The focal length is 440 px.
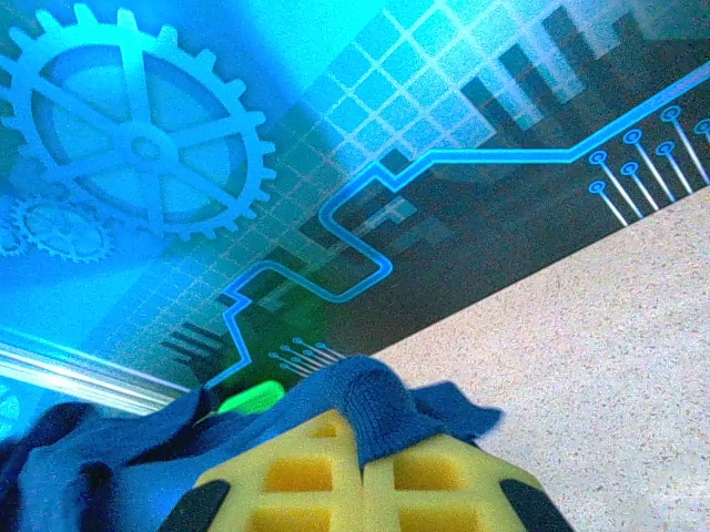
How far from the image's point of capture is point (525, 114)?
0.44m

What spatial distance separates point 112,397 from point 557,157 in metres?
0.92

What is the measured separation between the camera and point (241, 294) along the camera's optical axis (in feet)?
2.22

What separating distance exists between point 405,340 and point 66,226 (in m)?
0.53

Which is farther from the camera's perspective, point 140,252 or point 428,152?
point 140,252

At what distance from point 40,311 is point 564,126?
2.708 ft

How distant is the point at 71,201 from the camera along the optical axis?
0.54m

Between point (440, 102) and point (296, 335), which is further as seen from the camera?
point (296, 335)

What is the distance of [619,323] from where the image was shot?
49.4 centimetres

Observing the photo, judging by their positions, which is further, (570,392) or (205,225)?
(205,225)

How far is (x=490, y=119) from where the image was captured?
441 millimetres

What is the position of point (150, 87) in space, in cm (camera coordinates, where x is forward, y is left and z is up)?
(42.4, 20.3, 18.1)

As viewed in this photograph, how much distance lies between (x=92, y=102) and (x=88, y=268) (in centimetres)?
29.1

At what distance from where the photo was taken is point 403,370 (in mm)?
717

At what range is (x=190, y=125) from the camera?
0.46 metres

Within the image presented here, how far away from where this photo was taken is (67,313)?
72.5 centimetres

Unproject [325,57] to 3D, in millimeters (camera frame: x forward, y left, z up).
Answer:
(398, 29, 197)
